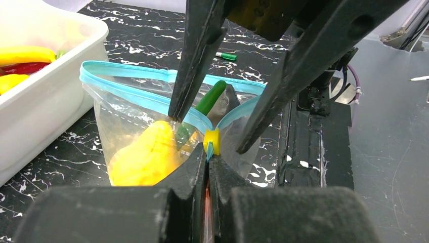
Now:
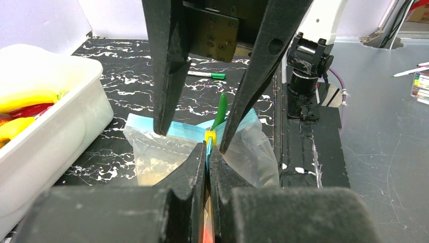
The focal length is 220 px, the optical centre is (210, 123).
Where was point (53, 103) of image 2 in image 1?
[50, 62]
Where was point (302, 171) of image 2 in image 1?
[307, 166]
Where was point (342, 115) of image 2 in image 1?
[353, 113]
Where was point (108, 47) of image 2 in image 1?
[114, 12]
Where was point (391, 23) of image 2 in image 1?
[416, 24]
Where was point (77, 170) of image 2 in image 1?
[71, 137]
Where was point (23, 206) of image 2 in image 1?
[10, 168]
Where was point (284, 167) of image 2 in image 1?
[288, 159]
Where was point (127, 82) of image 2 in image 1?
[131, 51]
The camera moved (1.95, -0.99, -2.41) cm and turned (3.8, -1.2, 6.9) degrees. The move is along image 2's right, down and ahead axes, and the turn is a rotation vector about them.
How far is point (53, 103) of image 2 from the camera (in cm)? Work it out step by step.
Same point in image 1: (50, 62)
Lens distortion: small
Corrected for the turn = (50, 62) rotated by (-3.8, 1.2, -6.9) degrees = (54, 97)
Parallax in y = 97 - 103 = -6 px, too small to triangulate
Depth ≈ 55.4 cm
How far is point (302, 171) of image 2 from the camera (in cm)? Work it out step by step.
Same point in image 1: (307, 166)
Lens distortion: small
Corrected for the turn = (307, 166) rotated by (-3.8, 1.2, -6.9) degrees = (319, 169)
Parallax in x = 319 - 302 = 17 px
Pixels from centre = 319 - 210 = 109 px
Depth = (focal length × move right - pixels from centre × move ahead) / parallax = (220 × 1.95 - 109 × (-2.41)) / 17 = (429 - (-262.69)) / 17 = 691.69 / 17 = 40.7 cm
